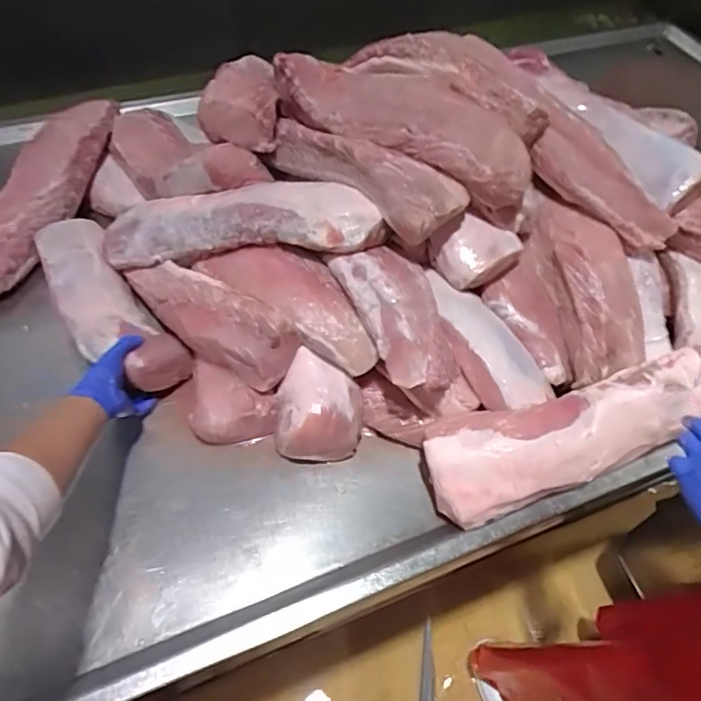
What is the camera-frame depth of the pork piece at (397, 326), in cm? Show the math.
Edges: (366, 250), (442, 388)
True span parallel to the image plane: about 22.1 cm
Span in pixels = sqrt((442 - 366)^2 + (388 - 250)^2) = 158 px
Focal length: about 540 px
Distance from the camera = focal length * true span / span in pixels = 540 * 22.1 / 158 = 75.5 cm
